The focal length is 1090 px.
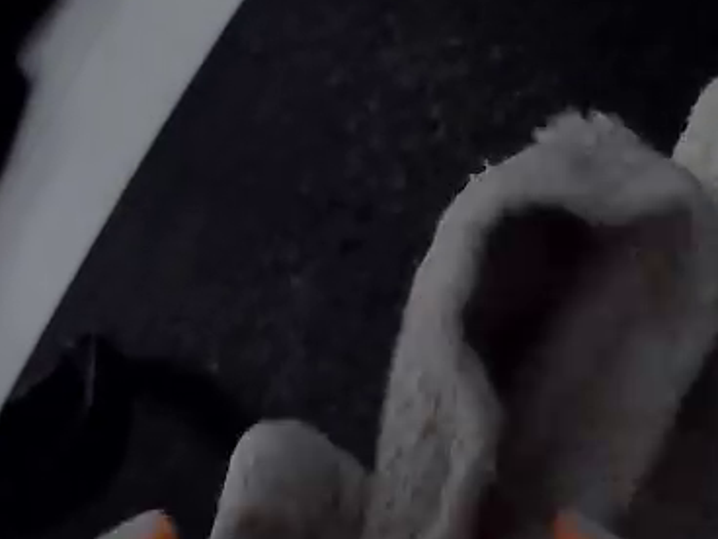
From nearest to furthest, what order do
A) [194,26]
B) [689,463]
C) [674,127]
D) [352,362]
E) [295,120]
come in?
[689,463], [674,127], [352,362], [295,120], [194,26]

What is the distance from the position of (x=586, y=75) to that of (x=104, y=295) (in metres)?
0.221

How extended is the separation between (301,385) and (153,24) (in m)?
0.236

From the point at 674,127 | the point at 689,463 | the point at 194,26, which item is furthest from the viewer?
the point at 194,26

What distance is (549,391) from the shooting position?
134mm

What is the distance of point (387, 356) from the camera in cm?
25.0

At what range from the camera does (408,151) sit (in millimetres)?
271

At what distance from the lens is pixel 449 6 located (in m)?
0.278

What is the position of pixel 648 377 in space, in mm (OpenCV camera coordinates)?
(36, 13, 129)

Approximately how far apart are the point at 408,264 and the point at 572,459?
126mm

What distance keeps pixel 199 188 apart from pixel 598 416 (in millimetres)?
242

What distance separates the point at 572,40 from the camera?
0.236m

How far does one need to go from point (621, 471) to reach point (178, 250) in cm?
24.3

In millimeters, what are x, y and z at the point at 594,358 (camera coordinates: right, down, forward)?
(29, 11, 132)

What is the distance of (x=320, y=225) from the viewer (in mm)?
290

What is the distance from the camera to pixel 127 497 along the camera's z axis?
326mm

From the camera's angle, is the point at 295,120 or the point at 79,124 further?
the point at 79,124

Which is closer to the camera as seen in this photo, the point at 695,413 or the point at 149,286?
the point at 695,413

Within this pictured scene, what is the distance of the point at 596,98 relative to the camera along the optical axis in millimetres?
224

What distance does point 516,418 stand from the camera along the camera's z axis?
134 millimetres

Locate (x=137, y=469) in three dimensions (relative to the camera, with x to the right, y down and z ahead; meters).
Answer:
(-0.069, 0.061, 0.326)

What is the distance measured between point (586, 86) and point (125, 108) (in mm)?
261

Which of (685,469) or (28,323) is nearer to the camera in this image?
(685,469)
